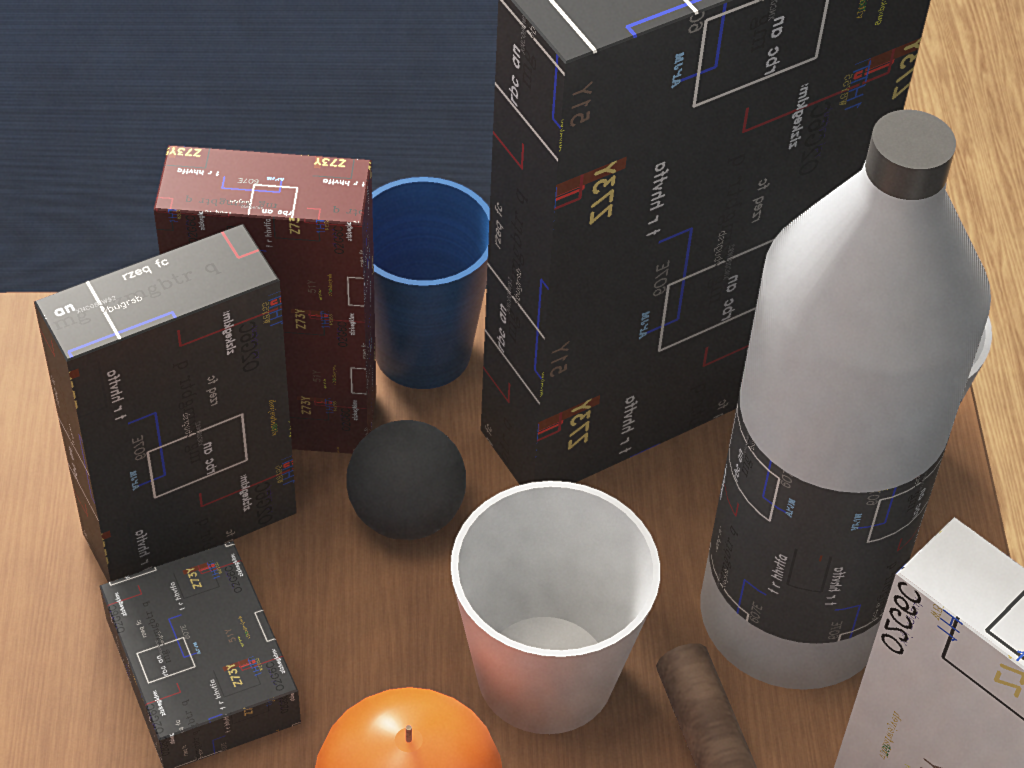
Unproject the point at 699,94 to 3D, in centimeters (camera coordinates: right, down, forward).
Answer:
(7.7, -11.8, 87.6)

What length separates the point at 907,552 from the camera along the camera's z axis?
36.52 inches

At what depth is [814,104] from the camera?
92.5cm

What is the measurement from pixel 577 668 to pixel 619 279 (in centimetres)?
17.2

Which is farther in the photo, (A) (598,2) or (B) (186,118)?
(B) (186,118)

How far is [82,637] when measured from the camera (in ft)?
3.24

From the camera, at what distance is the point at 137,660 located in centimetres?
94.6

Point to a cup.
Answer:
[424, 249]

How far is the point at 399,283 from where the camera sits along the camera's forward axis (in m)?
1.01

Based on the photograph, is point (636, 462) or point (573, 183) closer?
point (573, 183)

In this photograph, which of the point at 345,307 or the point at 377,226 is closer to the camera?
the point at 345,307

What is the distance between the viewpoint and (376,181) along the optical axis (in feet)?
4.98

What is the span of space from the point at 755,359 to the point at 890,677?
0.14 meters

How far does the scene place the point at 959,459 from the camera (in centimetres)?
107.0

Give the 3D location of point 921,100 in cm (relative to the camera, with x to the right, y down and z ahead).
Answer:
(47.2, -32.7, 247.3)

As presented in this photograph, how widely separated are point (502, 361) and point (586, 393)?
1.67 inches

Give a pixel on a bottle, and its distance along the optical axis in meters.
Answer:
(844, 412), 0.825 meters

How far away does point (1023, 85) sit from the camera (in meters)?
2.50

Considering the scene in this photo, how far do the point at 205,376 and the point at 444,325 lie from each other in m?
0.15
